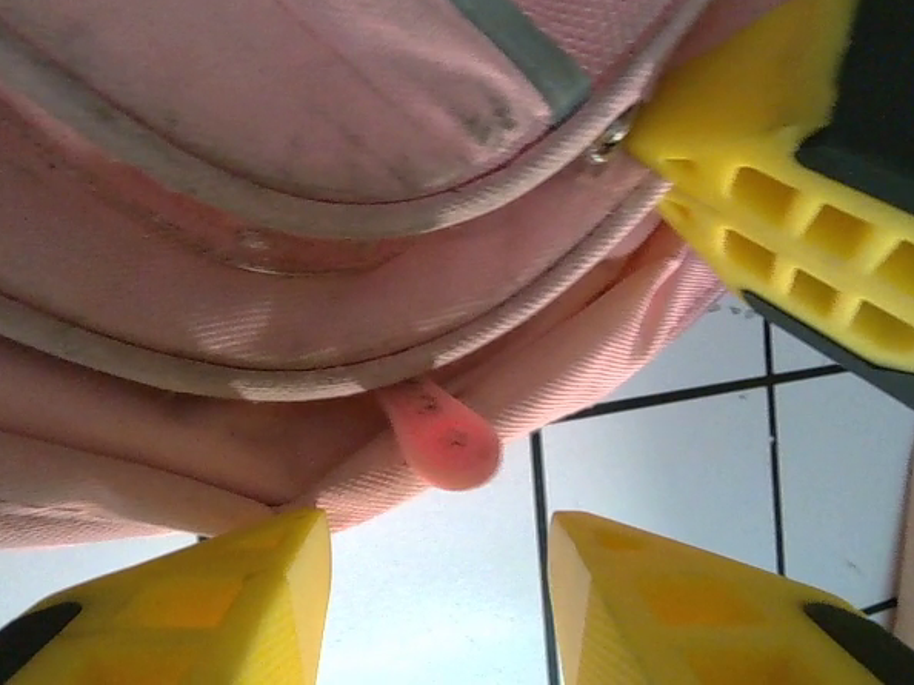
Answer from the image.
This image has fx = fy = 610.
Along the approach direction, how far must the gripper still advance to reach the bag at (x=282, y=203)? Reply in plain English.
About 0.025 meters.
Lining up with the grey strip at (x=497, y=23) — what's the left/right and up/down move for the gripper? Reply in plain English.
You'd go 0.009 meters right and 0.071 meters up.
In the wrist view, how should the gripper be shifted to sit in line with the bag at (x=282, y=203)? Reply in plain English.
The move is 0.025 meters left and 0.046 meters up.
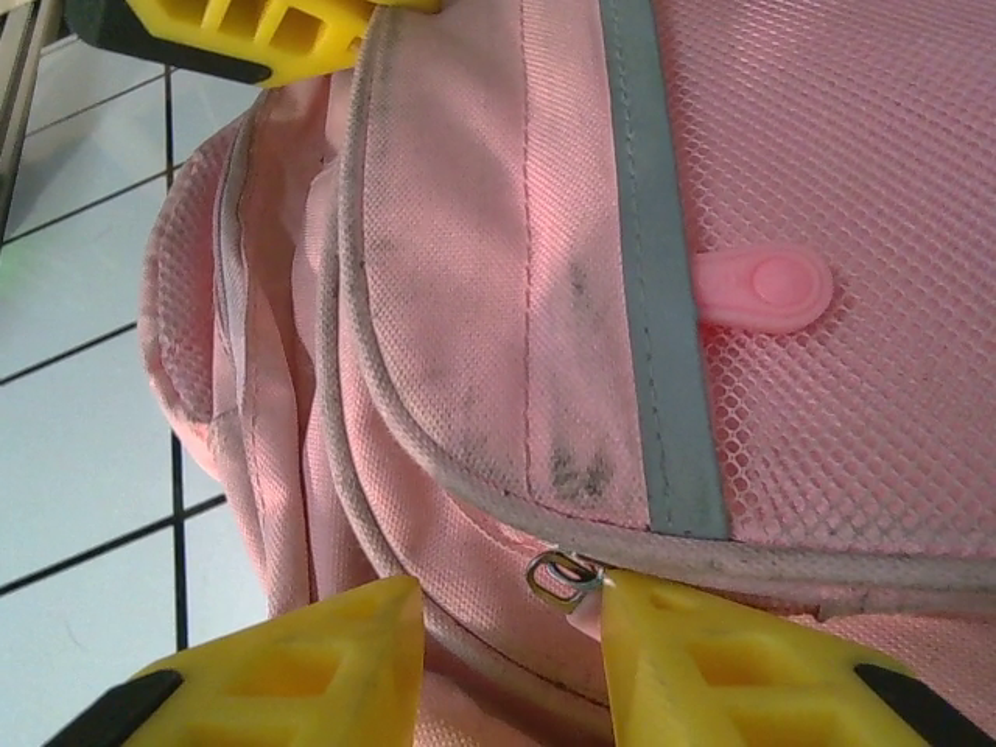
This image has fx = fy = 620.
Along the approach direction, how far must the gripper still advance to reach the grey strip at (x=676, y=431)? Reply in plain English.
About 0.006 meters.
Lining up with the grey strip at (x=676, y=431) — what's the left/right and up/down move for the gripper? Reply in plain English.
You'd go 0.023 meters right and 0.027 meters up.
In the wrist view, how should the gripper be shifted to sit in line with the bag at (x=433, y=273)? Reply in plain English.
The move is 0.013 meters left and 0.042 meters up.
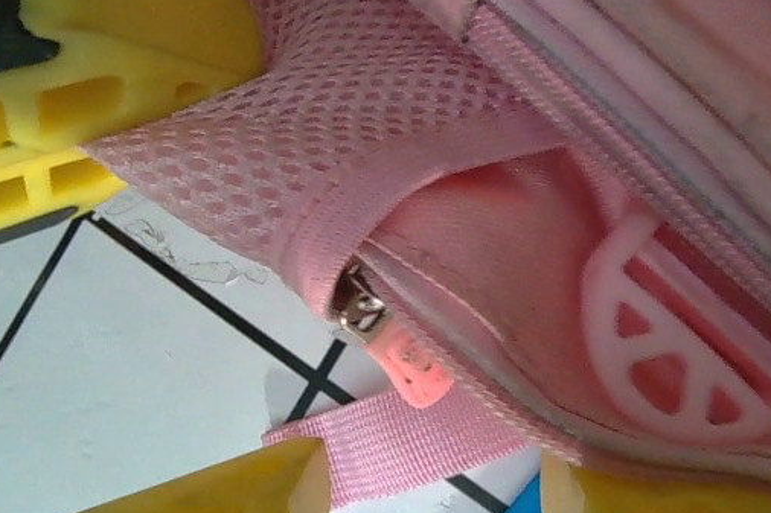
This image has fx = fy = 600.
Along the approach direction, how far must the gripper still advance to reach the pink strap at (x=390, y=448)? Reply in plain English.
About 0.050 meters.
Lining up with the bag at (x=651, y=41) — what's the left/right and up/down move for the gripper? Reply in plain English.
You'd go 0.026 meters right and 0.062 meters up.
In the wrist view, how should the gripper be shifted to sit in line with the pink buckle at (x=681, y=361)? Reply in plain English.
The move is 0.032 meters right and 0.024 meters up.
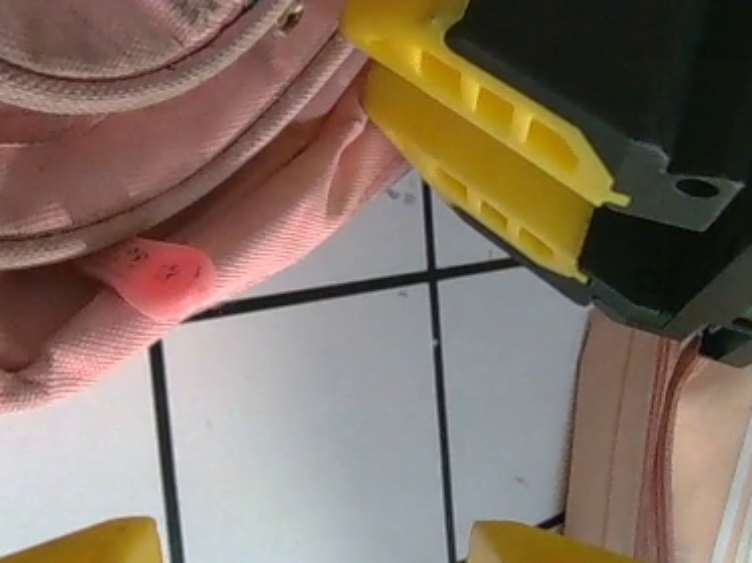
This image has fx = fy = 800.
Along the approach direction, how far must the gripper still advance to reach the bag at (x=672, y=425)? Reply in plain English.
About 0.169 meters.
